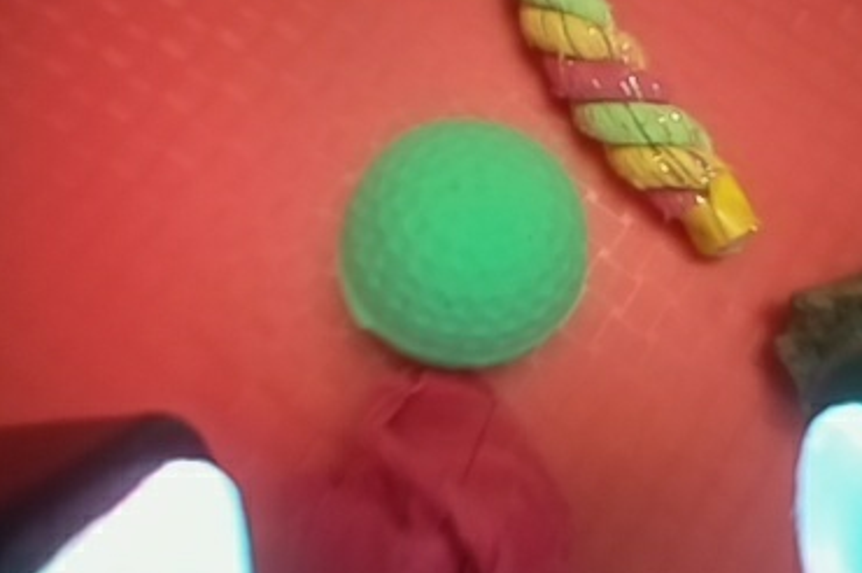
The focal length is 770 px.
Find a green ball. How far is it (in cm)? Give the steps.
Pixel: (462, 238)
Endpoints: (463, 122), (463, 366)
Size in pixels = 366 - 122 = 244 px
True size ≈ 3.8 cm
Distance from the camera = focal length * true size / size in pixels = 770 * 3.8 / 244 = 12.0 cm
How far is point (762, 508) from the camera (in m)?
0.143
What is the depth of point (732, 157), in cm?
15.8
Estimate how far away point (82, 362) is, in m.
0.133
